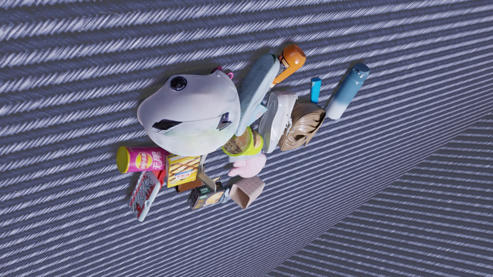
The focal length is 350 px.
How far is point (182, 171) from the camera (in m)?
0.976
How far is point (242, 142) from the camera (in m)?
1.070
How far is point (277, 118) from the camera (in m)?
1.103
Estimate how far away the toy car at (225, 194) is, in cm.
142.7
